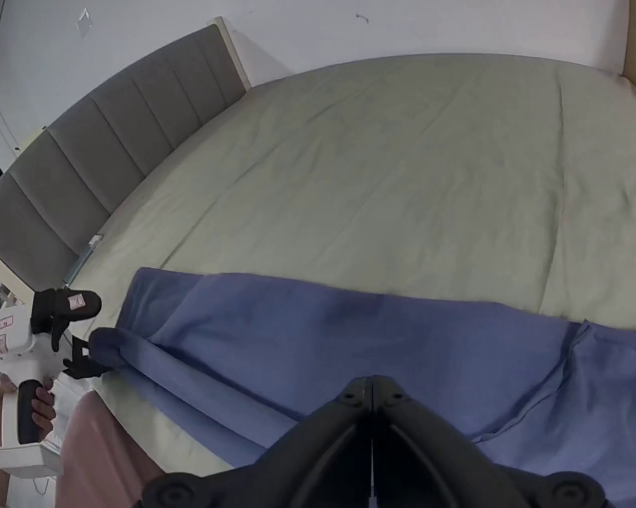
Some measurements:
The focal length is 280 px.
(1) Estimate the camera's range to the spot at pixel [522, 216]. (in centimetres) Don't use digits.
Solution: Twenty-four centimetres
(2) Where along the depth axis is the spot at pixel [198, 315], counting from the camera in centimetres? Don't use digits.
Solution: Twenty-nine centimetres
(3) Nearer to camera: the spot at pixel [583, 417], or the spot at pixel [381, 404]?
Solution: The spot at pixel [381, 404]
(4) Camera distance of the spot at pixel [437, 78] in centimetres? Don't use digits.
Solution: Fifty-six centimetres
(5) Which object, the spot at pixel [591, 302] or the spot at pixel [443, 127], has more distance to the camera?
Solution: The spot at pixel [443, 127]
(6) what is distance between the spot at pixel [583, 417] and the spot at pixel [198, 315]
(in centimetres) Don't use digits.
Solution: Thirty-five centimetres
